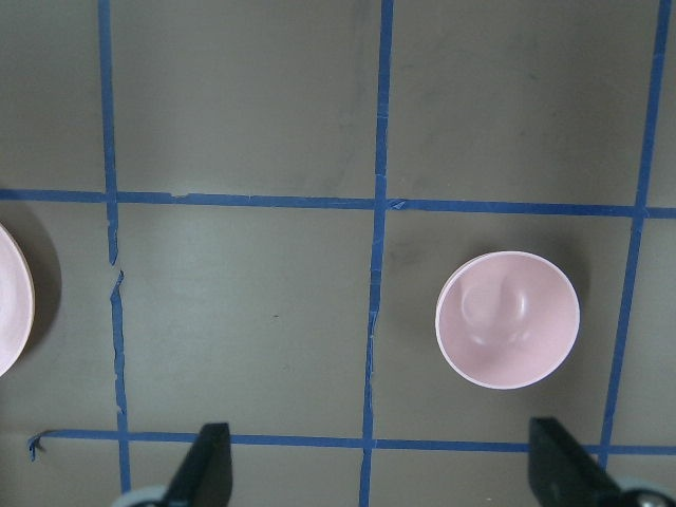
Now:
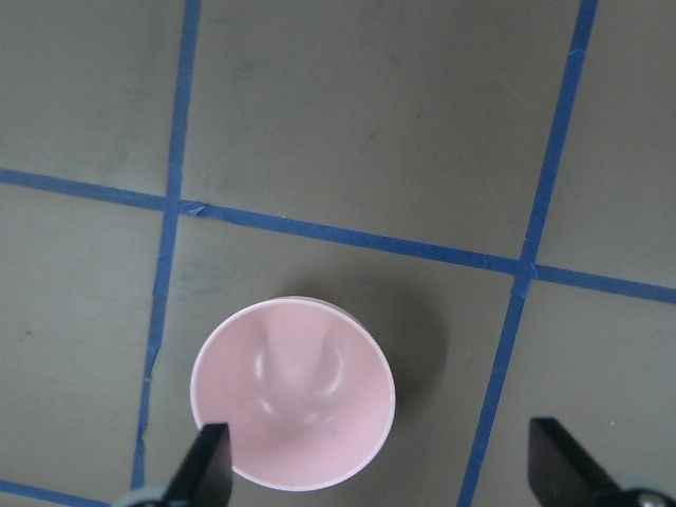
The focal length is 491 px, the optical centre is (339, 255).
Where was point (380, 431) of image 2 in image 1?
[569, 336]
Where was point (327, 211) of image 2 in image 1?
[495, 191]
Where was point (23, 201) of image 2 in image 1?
[267, 217]
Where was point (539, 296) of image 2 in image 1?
[651, 229]
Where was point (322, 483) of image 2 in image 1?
[530, 381]
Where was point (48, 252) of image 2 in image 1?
[288, 253]
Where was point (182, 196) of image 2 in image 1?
[387, 197]
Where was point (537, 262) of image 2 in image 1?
[647, 205]
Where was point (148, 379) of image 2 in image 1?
[372, 336]
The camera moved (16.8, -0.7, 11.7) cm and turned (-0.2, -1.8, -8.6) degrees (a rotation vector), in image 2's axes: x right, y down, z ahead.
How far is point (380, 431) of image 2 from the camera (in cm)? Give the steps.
Same point in image 1: (569, 336)
Lens distortion: small
Corrected for the turn = (569, 336) rotated by (0.2, 1.8, 8.6) degrees = (573, 371)
Disparity in x = 573 - 380 = 193 px
Pixels from centre = 573 - 339 = 234 px
Depth = (focal length · move right - pixels from centre · move ahead) / disparity = (491 · 16.8 - 234 · 11.7) / 193 = (8248.8 - 2737.8) / 193 = 5511 / 193 = 28.6 cm
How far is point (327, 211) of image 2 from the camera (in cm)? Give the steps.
Same point in image 1: (495, 191)
Lens distortion: small
Corrected for the turn = (495, 191) rotated by (0.2, 1.8, 8.6) degrees = (520, 214)
Disparity in x = 520 - 327 = 193 px
Pixels from centre = 520 - 339 = 181 px
Depth = (focal length · move right - pixels from centre · move ahead) / disparity = (491 · 16.8 - 181 · 11.7) / 193 = (8248.8 - 2117.7) / 193 = 6131.1 / 193 = 31.8 cm
